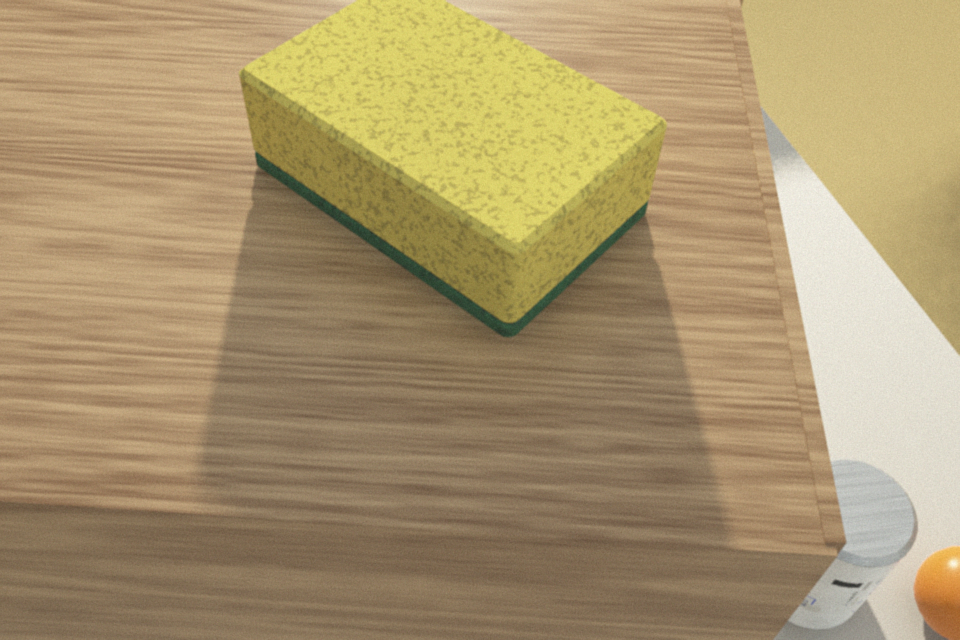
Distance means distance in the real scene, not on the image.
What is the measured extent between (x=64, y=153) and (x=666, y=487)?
0.22 metres

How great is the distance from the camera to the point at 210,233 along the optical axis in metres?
0.30

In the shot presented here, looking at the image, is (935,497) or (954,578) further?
(935,497)

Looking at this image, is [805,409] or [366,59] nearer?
[805,409]

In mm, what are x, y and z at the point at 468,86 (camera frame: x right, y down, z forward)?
(-3, -70, 289)

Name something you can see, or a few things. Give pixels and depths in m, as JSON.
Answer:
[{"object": "sponge", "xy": [454, 151], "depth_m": 0.271}]

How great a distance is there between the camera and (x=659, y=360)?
0.28 metres

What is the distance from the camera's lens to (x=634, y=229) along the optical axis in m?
0.31

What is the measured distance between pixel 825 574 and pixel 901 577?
126mm

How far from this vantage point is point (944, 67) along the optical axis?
7.559 feet

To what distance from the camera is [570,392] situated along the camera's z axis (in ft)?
0.88

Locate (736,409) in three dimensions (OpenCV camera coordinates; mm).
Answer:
(72, 25, 268)

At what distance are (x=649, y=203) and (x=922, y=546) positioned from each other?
1.643 feet

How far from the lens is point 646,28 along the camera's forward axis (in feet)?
1.24

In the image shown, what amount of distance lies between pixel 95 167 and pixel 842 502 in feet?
1.54

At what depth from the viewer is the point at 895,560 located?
570 millimetres

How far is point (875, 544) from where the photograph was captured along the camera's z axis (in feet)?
1.88
